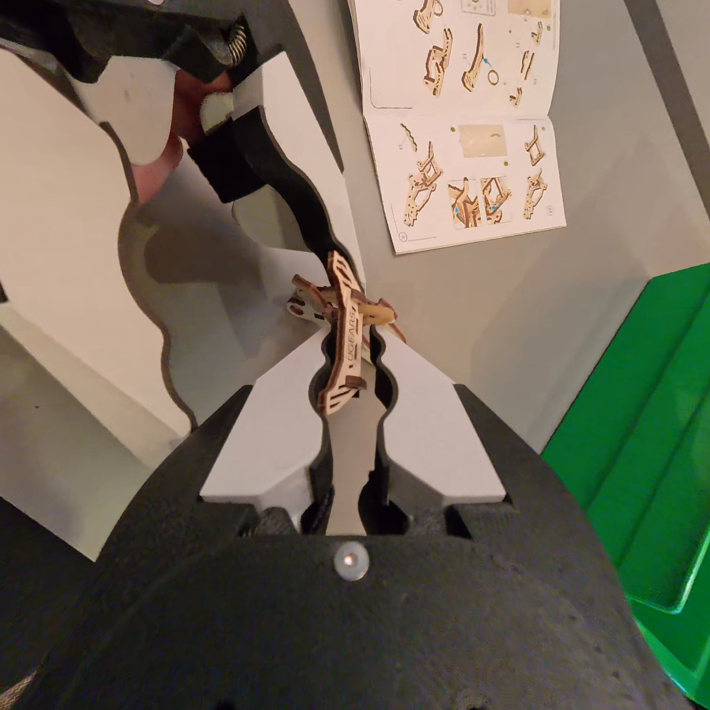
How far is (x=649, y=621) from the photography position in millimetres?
263

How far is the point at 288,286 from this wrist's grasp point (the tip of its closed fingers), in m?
0.052

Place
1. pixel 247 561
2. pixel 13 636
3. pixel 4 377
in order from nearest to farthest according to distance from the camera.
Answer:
pixel 247 561 < pixel 4 377 < pixel 13 636

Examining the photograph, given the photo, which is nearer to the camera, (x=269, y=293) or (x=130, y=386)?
(x=130, y=386)

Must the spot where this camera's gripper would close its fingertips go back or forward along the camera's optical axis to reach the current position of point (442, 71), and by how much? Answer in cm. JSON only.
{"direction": "forward", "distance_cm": 4.2}

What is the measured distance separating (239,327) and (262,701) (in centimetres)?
15.1

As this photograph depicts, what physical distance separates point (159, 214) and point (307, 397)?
136 millimetres

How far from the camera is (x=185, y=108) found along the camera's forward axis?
10.7cm

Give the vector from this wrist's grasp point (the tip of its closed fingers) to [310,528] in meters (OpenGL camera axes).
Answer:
(-0.027, -0.117, -0.022)

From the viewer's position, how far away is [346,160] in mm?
185

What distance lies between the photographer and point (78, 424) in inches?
5.59

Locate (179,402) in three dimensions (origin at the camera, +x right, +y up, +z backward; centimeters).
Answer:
(-4.7, -1.3, -8.0)

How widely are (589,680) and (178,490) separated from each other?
0.241 feet

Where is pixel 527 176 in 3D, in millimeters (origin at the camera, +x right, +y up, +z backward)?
(134, 139, -232)

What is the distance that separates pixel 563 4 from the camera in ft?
0.802

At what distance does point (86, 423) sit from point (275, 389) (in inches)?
4.65

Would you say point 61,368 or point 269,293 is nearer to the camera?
point 61,368

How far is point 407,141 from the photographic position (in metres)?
0.196

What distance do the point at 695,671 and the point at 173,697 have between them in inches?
15.80

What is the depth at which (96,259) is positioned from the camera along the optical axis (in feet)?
0.202

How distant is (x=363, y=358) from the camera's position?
0.191 meters

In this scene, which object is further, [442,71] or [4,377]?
[442,71]

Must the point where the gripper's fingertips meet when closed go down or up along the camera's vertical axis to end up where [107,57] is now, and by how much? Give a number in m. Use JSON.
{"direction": "up", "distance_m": 0.045}

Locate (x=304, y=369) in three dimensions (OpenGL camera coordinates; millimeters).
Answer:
(-17, -5, -100)

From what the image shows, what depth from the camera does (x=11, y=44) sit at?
59 millimetres

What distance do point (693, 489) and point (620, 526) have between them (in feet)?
0.130

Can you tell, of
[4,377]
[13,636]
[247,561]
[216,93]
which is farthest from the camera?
[13,636]
